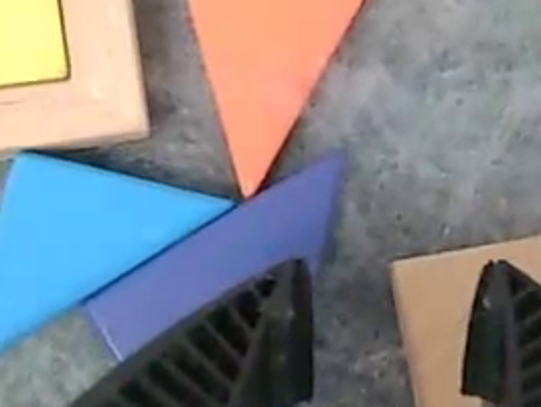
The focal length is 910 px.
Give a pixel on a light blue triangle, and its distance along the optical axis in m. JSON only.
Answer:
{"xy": [67, 248], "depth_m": 0.149}

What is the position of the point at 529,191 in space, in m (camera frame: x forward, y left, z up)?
(0.158, -0.046, 0.002)

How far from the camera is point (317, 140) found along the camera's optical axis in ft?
0.517

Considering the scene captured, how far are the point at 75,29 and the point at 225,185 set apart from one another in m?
0.035

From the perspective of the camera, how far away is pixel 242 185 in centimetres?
15.3

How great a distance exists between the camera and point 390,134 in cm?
15.8

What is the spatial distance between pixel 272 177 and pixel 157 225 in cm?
2.1

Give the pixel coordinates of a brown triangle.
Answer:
(458,310)

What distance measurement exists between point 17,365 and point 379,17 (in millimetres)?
83

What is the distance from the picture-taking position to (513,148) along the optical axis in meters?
0.159

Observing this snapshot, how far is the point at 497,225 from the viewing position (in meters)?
0.158

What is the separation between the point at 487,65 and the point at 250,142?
0.147ft

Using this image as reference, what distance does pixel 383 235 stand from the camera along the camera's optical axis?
0.157 metres

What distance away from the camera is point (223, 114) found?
0.155m

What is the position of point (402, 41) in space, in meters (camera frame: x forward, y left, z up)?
(0.159, -0.023, 0.029)

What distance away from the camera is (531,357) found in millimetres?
108
